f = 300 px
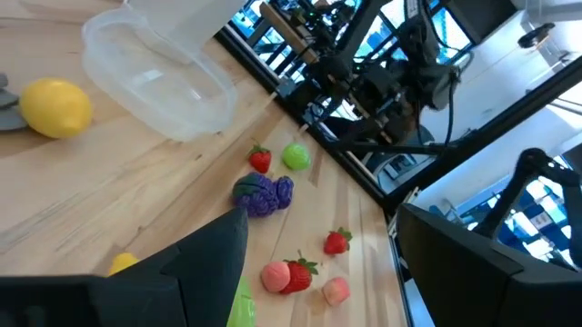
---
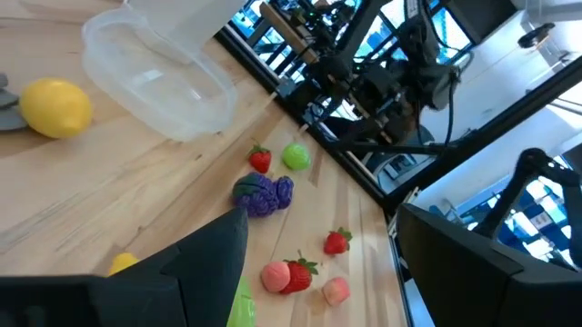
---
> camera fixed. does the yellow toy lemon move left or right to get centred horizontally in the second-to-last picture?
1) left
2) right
2
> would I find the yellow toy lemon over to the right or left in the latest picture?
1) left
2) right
1
